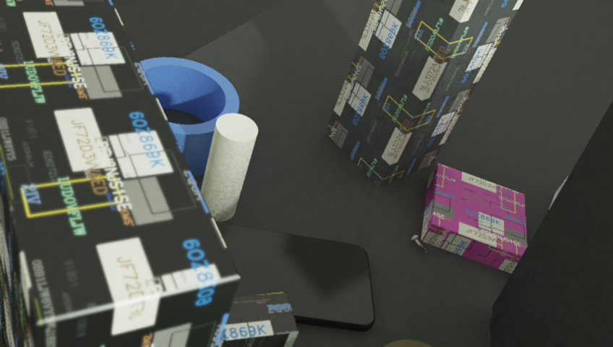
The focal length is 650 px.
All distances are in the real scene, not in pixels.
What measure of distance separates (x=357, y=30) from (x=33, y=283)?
2.079ft

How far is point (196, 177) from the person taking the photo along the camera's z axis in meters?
0.531

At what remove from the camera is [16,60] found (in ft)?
0.849

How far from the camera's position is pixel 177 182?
235 mm

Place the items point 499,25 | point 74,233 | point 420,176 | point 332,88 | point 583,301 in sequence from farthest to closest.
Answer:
1. point 332,88
2. point 420,176
3. point 499,25
4. point 583,301
5. point 74,233

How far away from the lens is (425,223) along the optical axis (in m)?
0.554

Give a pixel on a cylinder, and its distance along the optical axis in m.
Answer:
(228,164), 0.462 m

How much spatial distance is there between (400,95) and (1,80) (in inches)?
13.55

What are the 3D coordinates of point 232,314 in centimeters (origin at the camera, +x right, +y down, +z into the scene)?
(-4.0, 7.6, 35.0)

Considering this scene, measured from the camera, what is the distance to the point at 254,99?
0.626 metres

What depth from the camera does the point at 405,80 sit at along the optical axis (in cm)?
52.2

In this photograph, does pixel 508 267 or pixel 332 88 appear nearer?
pixel 508 267

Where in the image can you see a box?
(475, 218)

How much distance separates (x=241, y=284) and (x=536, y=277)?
200 mm

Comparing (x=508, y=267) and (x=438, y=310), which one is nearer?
(x=438, y=310)

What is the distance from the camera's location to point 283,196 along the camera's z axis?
543 mm

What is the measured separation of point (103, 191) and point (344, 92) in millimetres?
381

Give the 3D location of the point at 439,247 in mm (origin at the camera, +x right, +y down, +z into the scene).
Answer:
(112, 63, 548)

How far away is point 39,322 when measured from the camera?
183 mm
